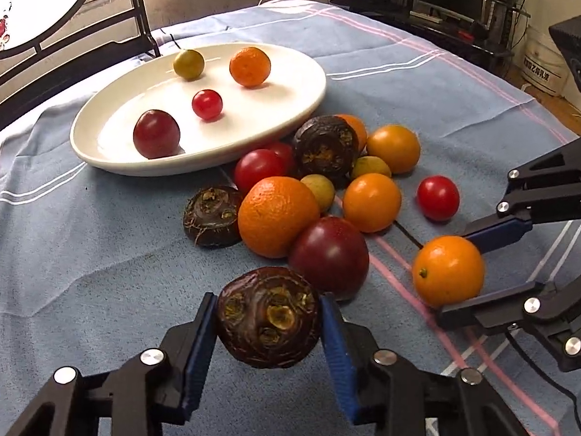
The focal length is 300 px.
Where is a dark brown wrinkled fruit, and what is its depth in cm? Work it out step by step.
Location: (267, 310)
Edge pixels: (219, 318), (318, 316)
Apparent size = √((318 - 219)² + (318 - 316)²) = 99 px
Actual size ≈ 3.7 cm
Distance = focal length × actual size / apparent size = 300 × 3.7 / 99 = 11.2 cm
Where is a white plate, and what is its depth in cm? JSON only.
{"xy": [257, 115], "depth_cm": 26.0}
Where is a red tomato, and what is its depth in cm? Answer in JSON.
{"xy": [437, 194], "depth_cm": 16.6}
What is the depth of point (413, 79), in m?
0.318
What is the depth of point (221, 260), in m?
0.172
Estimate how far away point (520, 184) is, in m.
0.124
